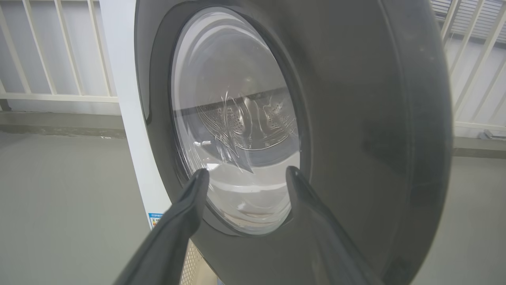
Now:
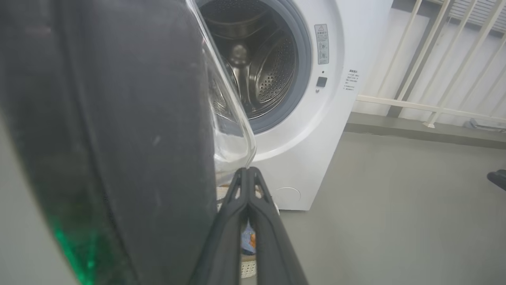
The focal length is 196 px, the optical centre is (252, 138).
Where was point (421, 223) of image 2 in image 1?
[450, 248]
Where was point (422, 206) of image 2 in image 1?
[448, 229]
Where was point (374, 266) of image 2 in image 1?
out of view
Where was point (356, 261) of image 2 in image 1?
out of view
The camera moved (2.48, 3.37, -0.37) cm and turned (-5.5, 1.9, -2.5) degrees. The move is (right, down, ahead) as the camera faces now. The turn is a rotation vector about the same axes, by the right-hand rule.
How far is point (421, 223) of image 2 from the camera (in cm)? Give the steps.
Same point in image 1: (450, 248)
Lens distortion: too large to triangulate
Depth by eye: about 71.5 cm
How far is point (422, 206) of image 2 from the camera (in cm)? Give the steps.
Same point in image 1: (448, 229)
Lens distortion: too large to triangulate
Depth by eye: about 79.1 cm
